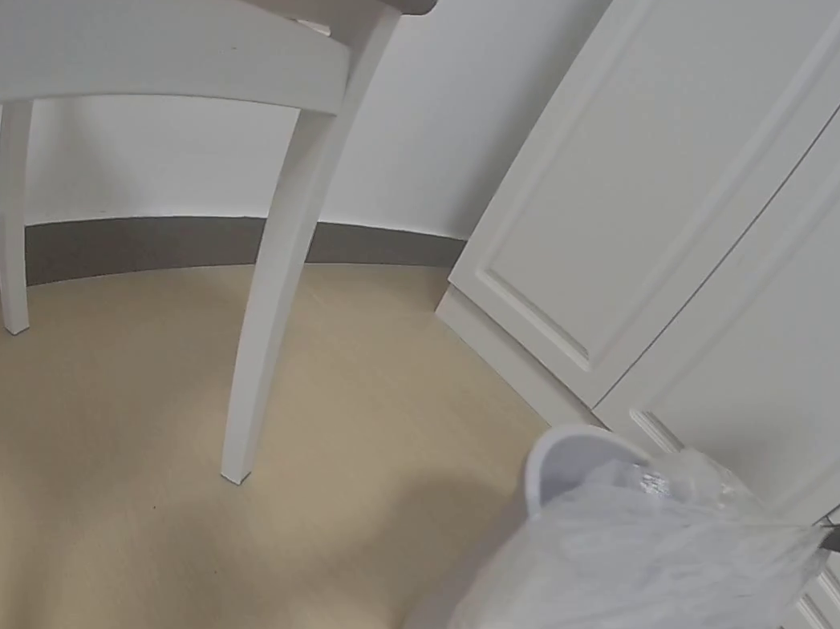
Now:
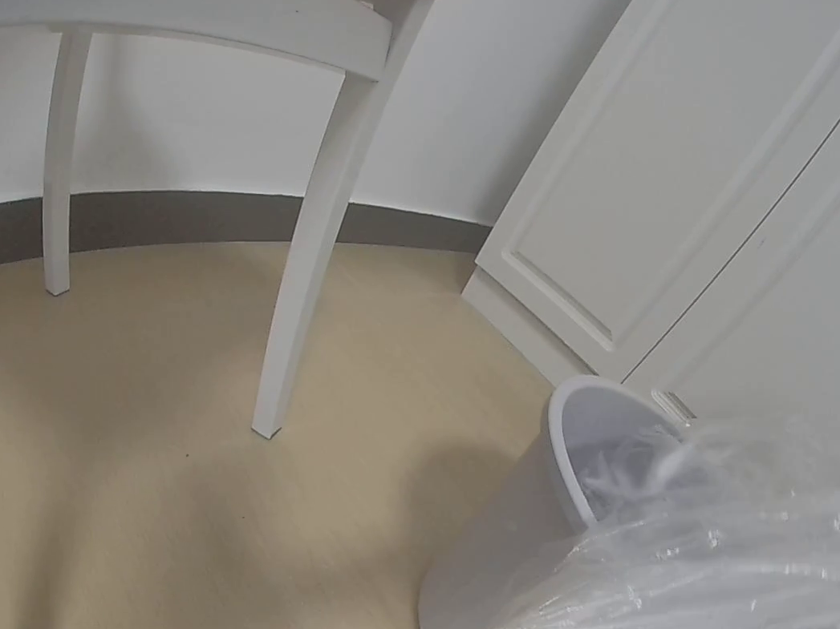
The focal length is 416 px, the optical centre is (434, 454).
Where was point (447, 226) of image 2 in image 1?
[419, 241]
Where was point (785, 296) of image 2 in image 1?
[763, 313]
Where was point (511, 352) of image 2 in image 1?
[486, 372]
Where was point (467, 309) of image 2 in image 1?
[441, 328]
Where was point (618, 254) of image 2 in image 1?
[593, 271]
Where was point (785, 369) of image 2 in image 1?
[764, 387]
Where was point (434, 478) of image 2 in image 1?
[410, 514]
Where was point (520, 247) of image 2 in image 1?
[494, 266]
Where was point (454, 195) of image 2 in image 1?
[425, 209]
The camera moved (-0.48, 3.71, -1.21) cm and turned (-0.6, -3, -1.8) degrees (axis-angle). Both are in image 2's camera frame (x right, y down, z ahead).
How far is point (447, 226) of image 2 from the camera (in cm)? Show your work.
Match in image 1: (419, 241)
Lens distortion: too large to triangulate
Estimated depth ≈ 97.6 cm
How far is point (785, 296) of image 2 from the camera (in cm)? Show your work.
Match in image 1: (763, 313)
Lens distortion: too large to triangulate
Estimated depth ≈ 47.7 cm
